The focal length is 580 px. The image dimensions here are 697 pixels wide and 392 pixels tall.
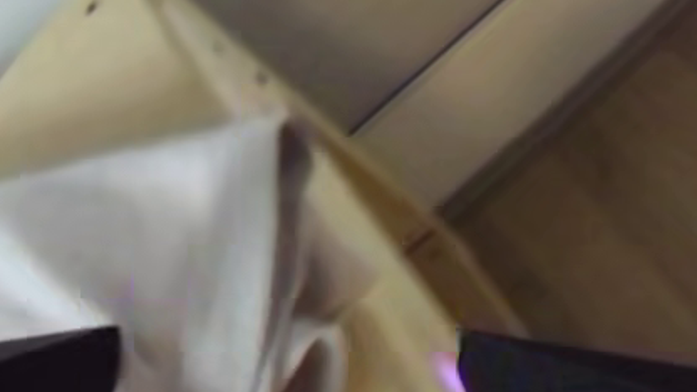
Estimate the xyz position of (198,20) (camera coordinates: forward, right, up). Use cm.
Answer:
(21.1, -5.7, 6.8)

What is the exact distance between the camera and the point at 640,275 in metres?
0.884

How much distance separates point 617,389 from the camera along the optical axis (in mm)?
64

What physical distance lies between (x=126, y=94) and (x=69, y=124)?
3.0 cm

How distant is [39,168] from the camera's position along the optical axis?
0.677 feet

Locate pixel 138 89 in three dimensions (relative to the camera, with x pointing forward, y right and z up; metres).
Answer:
(0.195, -0.075, 0.039)

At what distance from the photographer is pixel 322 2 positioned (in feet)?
1.296

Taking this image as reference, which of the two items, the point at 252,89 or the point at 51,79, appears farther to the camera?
the point at 51,79

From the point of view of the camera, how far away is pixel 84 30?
21.8 centimetres

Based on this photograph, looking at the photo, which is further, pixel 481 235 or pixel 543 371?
pixel 481 235

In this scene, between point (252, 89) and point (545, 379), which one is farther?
point (252, 89)

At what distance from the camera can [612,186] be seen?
938mm

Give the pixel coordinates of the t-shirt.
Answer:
(161, 253)

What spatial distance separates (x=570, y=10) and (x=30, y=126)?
582 mm

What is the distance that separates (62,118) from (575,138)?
0.932m

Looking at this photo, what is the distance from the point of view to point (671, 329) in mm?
843

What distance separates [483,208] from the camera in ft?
3.281
